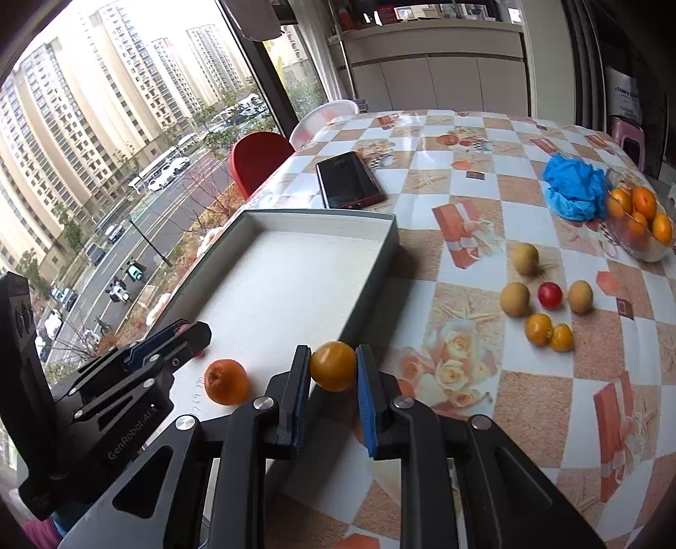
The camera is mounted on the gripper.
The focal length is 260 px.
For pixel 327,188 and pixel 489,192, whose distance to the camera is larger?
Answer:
Pixel 327,188
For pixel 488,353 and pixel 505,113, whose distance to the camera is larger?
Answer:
Pixel 505,113
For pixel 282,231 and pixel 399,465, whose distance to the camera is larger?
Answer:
Pixel 282,231
